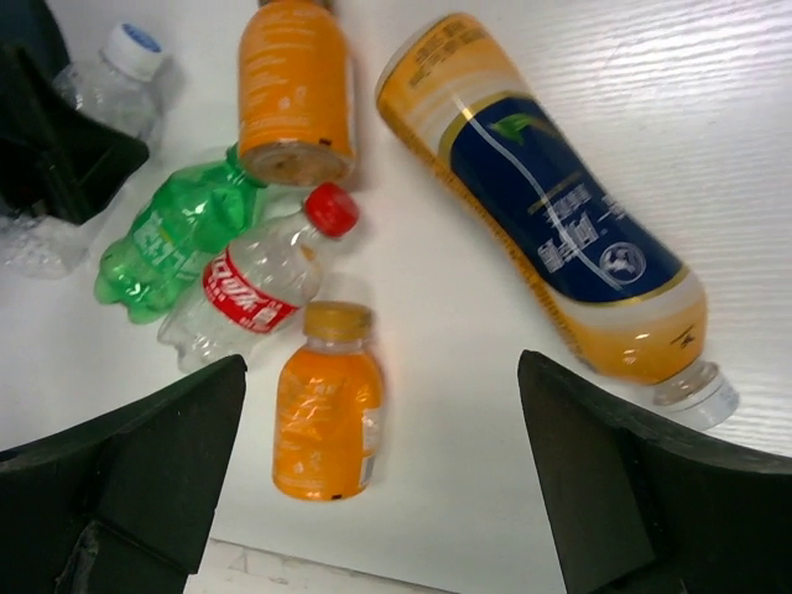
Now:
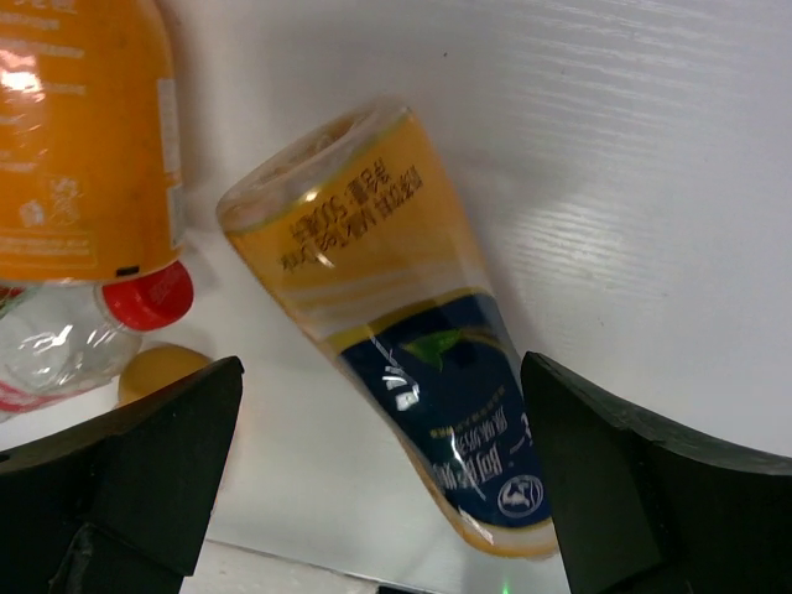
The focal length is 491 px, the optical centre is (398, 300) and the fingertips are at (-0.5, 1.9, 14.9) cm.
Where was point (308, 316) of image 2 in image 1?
[427, 124]
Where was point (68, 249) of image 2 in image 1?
[298, 121]
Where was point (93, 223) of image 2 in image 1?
[311, 108]
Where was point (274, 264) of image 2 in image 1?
[406, 88]
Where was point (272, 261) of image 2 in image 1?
[405, 86]
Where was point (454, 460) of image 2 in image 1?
[555, 231]
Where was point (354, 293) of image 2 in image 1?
[455, 89]
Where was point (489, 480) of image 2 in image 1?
[589, 245]
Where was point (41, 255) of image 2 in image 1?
[285, 125]
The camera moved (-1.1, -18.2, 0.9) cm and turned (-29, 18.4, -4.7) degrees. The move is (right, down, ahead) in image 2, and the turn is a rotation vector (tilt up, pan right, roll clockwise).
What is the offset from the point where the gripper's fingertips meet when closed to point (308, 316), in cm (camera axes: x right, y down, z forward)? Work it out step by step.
In image 1: (427, 124)
Lens distortion: small
With the camera's turn undone = (427, 124) rotated by (29, -18.4, 4.7) degrees = (275, -280)
Parallax in y = -280 − 316 = -596 px
Pixels from centre = -280 − 300 = -580 px
Depth = (focal length × move down − pixels from centre × move ahead) / parallax = (491 × (-18.2) − (-580) × 0.9) / (-596) = (-8936.2 − (-522)) / (-596) = -8414.2 / (-596) = 14.1 cm
Right of the camera = (x − centre x) × depth / focal length = (308 − 398) × 14.1 / 491 = -2.6 cm
Down from the camera = (y − centre y) × depth / focal length = (316 − 300) × 14.1 / 491 = 0.5 cm
From the fingertips = (right, down, depth) − fingertips = (-2.6, 0.5, 14.1) − (-0.5, 1.9, 14.9) = (-2.1, -1.4, -0.8) cm
Between the fingers? maybe
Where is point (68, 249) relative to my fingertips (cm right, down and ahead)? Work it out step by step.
In image 1: (298, 121)
Lens distortion: small
With the camera's turn undone = (298, 121) rotated by (29, -18.4, 4.7) degrees = (51, -369)
Parallax in y = -369 − 249 = -618 px
Pixels from centre = -369 − 300 = -669 px
Depth = (focal length × move down − pixels from centre × move ahead) / parallax = (491 × (-18.2) − (-669) × 0.9) / (-618) = (-8936.2 − (-602.1)) / (-618) = -8334.1 / (-618) = 13.5 cm
Right of the camera = (x − centre x) × depth / focal length = (68 − 398) × 13.5 / 491 = -9.1 cm
Down from the camera = (y − centre y) × depth / focal length = (249 − 300) × 13.5 / 491 = -1.4 cm
From the fingertips = (right, down, depth) − fingertips = (-9.1, -1.4, 13.5) − (-0.5, 1.9, 14.9) = (-8.6, -3.3, -1.4) cm
Between the fingers? no
